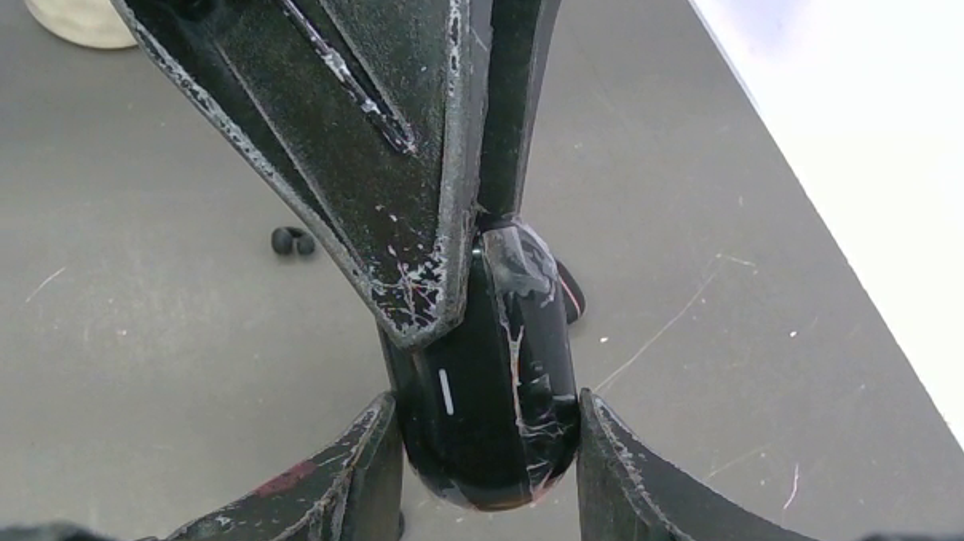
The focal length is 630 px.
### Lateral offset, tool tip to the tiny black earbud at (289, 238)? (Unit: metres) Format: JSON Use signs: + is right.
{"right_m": -0.138}

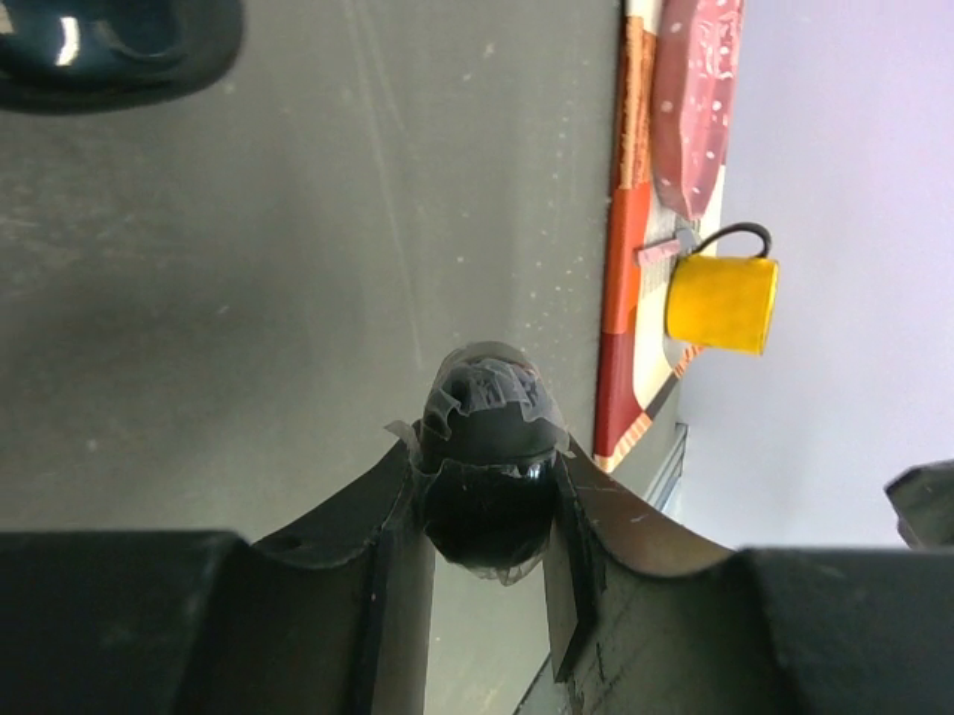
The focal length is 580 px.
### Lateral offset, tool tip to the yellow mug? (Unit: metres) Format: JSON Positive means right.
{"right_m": 0.206}

